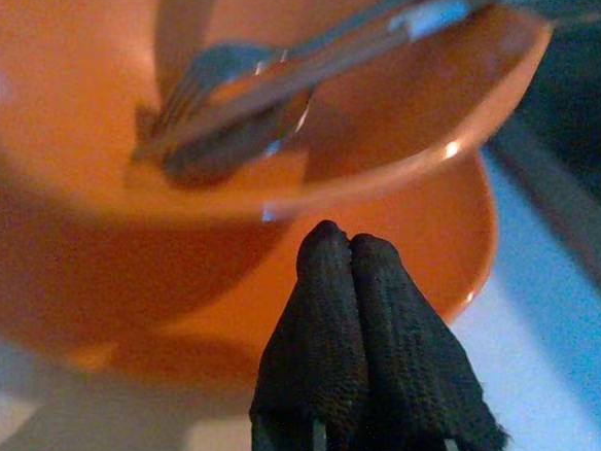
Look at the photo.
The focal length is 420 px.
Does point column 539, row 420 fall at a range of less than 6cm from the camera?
No.
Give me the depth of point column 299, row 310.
7cm.
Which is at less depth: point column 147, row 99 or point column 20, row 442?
Point column 20, row 442.
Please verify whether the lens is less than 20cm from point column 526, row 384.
Yes.
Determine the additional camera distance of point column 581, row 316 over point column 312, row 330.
8cm.
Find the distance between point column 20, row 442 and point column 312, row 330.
10cm.
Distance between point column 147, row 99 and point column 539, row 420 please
18cm.
